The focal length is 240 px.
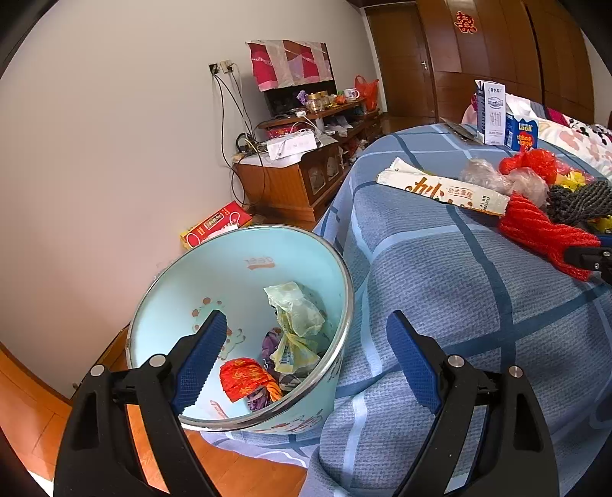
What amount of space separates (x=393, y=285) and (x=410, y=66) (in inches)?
162.45

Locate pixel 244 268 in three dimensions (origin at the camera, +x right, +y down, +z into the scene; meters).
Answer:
(-0.080, 0.022, 0.301)

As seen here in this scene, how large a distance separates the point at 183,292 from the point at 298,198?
1079 millimetres

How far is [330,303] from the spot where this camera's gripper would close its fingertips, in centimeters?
13.8

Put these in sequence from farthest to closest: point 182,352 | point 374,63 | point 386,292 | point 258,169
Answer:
point 374,63
point 258,169
point 386,292
point 182,352

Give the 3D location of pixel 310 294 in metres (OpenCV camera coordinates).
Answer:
(0.004, 0.055, 0.299)

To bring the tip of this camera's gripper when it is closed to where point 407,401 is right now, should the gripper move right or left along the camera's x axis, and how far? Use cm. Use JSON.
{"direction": "right", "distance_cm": 6.6}

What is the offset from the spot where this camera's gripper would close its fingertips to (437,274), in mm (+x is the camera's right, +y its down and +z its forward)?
(91, -19, 15)

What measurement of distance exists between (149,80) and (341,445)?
1449 millimetres

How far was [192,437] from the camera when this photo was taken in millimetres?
560

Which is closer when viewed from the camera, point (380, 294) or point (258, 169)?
point (380, 294)

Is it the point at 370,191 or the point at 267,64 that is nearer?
the point at 370,191

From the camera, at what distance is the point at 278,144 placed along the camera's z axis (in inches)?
41.68

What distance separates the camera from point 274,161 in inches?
44.99

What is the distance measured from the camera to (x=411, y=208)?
207mm

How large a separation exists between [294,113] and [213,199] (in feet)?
2.490

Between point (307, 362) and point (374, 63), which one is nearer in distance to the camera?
point (307, 362)

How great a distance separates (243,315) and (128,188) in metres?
1.007

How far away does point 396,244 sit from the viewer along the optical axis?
0.179 meters

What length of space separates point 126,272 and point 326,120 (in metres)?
1.495

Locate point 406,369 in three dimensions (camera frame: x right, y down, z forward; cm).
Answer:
(4.1, 4.9, 8.3)

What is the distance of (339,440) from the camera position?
0.129m

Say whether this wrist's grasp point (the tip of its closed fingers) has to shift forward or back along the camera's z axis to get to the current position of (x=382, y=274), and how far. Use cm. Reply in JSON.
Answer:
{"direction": "forward", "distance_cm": 4.6}

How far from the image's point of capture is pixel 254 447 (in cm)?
29.5

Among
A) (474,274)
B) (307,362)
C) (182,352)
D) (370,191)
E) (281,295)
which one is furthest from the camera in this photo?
(307,362)

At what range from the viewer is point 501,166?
8.16 inches

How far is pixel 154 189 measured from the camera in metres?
0.985
